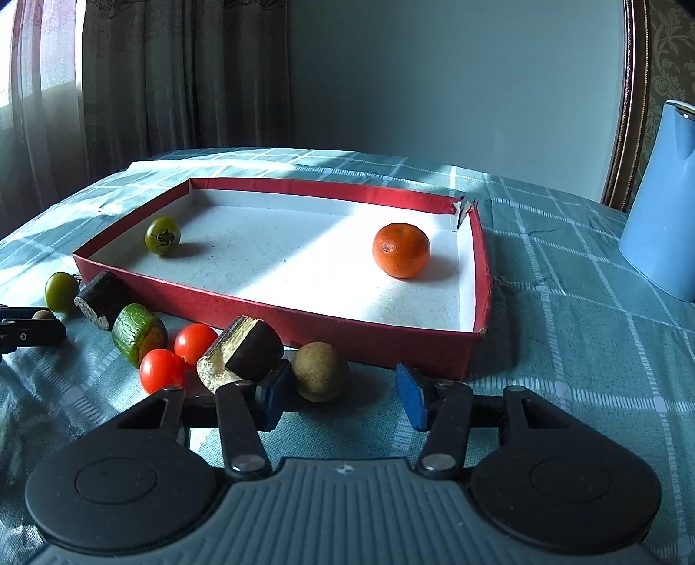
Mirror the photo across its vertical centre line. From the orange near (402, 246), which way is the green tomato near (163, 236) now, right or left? right
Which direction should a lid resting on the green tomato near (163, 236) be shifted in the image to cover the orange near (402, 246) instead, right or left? right
